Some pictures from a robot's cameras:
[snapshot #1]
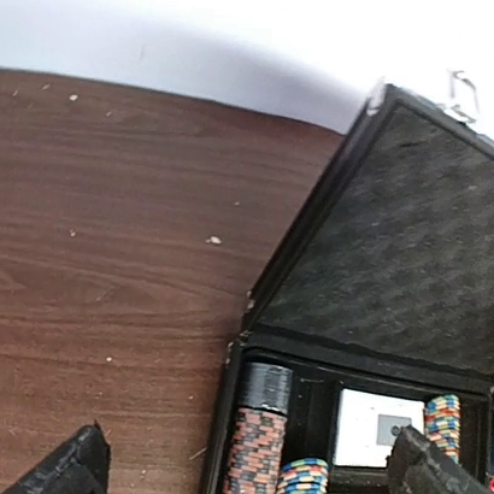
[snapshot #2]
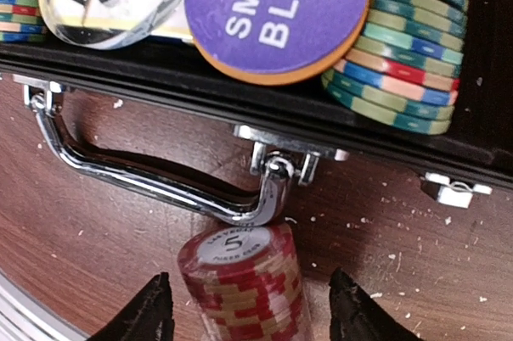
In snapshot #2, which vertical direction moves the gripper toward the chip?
Up.
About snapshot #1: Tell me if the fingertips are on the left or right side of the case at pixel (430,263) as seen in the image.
Left.
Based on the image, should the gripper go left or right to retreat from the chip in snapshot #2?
Left.
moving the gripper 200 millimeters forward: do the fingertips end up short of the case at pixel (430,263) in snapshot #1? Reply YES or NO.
NO.
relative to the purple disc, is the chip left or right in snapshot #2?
Right.
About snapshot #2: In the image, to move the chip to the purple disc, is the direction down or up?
Up.
